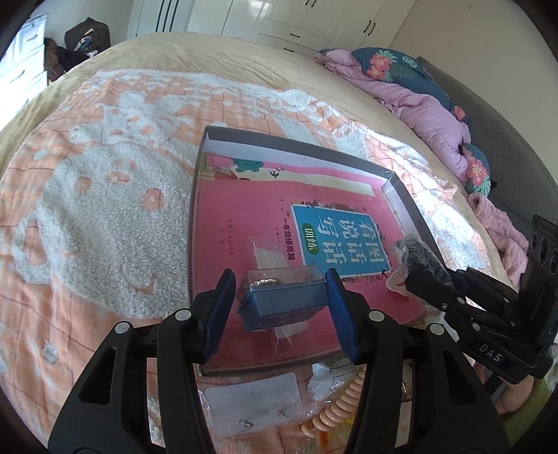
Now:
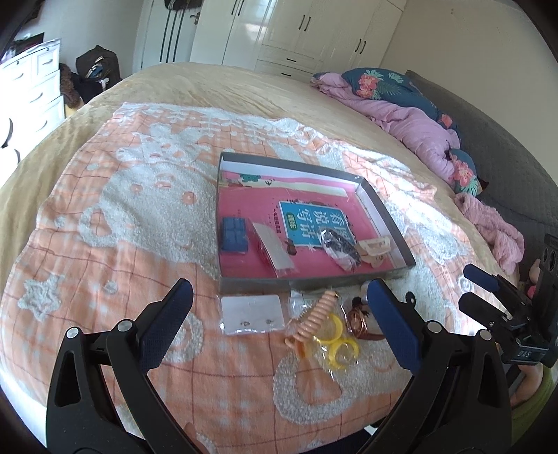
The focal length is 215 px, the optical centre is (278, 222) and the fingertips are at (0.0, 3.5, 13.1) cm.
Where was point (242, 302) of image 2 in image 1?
[239, 391]
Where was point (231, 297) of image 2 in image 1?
[222, 387]
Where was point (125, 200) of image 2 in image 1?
[66, 205]
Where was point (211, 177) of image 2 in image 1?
[189, 164]
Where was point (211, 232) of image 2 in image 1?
[185, 260]
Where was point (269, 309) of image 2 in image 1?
[280, 396]
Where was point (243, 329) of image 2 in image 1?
[244, 429]
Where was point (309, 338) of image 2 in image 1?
[336, 426]
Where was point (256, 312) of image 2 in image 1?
[262, 403]
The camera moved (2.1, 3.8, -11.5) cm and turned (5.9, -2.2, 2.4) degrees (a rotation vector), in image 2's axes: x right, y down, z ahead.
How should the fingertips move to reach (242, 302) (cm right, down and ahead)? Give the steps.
In image 1: (239, 391)
Lens distortion: too large to triangulate
Depth ≈ 20.9 cm
Right of the camera ≈ -3.8 cm
Down from the camera ≈ 8.2 cm
From the fingertips = (right, down, depth) - fingertips = (-3.8, 8.2, 20.9) - (0.0, 3.5, 13.1) = (-3.8, 4.7, 7.8) cm
Between the fingers? no
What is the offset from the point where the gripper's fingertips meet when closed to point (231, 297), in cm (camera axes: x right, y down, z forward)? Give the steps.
In image 1: (222, 387)
Lens distortion: too large to triangulate
Depth ≈ 20.8 cm
Right of the camera ≈ -4.9 cm
Down from the camera ≈ 7.6 cm
From the fingertips = (right, down, depth) - fingertips = (-4.9, 7.6, 20.8) - (0.0, 3.5, 13.1) = (-4.9, 4.1, 7.7) cm
Between the fingers? no
